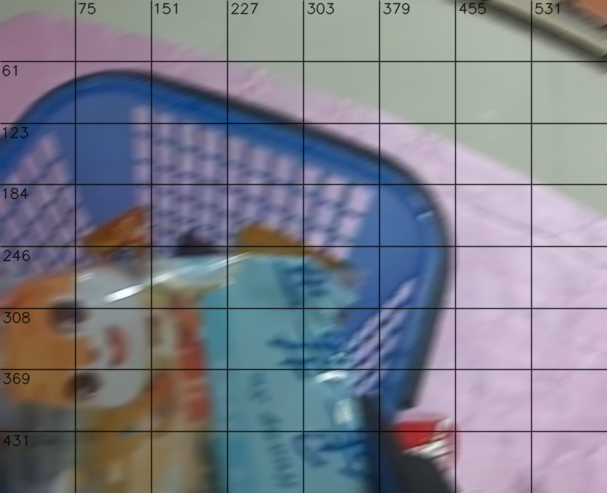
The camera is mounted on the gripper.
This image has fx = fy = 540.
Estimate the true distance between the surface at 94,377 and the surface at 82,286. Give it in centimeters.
2.1 centimeters
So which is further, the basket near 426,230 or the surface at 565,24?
the surface at 565,24
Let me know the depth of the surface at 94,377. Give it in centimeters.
9.6 centimeters
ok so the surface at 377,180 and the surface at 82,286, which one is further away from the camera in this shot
the surface at 377,180
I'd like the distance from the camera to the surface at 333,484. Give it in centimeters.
9.5 centimeters
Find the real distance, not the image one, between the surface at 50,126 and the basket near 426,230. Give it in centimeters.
14.7 centimeters
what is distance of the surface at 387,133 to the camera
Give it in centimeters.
38.8 centimeters
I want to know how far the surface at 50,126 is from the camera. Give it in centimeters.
19.0 centimeters
